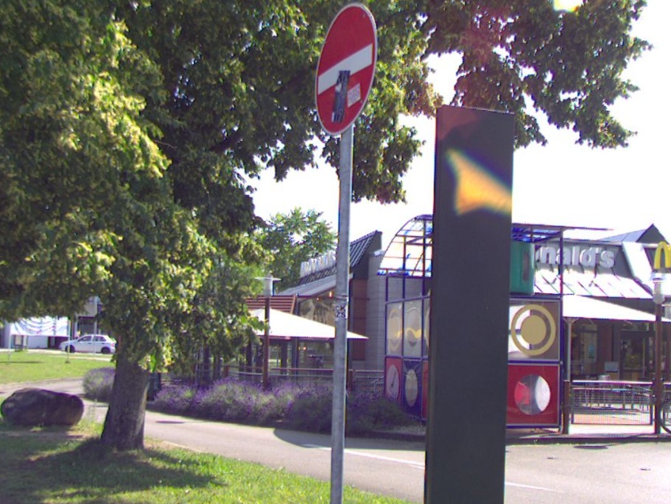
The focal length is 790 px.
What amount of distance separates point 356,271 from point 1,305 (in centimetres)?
190

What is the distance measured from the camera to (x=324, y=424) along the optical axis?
15.1 m

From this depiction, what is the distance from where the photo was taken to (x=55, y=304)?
14.1 ft

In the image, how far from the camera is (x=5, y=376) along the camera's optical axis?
29.3 m

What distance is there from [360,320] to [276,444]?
365 inches

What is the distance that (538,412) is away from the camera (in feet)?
52.7

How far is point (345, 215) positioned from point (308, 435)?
11033mm

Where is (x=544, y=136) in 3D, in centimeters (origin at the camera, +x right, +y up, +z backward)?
(200, 105, -776)

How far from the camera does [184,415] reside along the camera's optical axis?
58.9ft

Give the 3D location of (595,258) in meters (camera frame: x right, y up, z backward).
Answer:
(8.64, -0.25, -26.69)

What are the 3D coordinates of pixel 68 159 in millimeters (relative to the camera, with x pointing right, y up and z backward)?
(-1537, 508, -4501)

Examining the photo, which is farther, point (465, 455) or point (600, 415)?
point (600, 415)

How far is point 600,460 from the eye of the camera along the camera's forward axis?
11.9m

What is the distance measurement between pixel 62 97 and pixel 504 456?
9.93 meters

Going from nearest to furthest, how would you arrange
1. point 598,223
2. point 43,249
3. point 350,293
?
point 350,293 < point 43,249 < point 598,223

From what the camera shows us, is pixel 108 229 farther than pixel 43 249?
Yes

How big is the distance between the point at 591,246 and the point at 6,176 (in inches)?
1019

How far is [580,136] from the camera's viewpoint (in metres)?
8.07

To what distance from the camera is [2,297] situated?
13.3 feet

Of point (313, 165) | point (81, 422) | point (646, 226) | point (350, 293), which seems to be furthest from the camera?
point (646, 226)

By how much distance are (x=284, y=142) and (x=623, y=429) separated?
10.1 m

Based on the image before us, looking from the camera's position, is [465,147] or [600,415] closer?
[465,147]

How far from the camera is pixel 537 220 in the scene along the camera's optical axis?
15450 mm
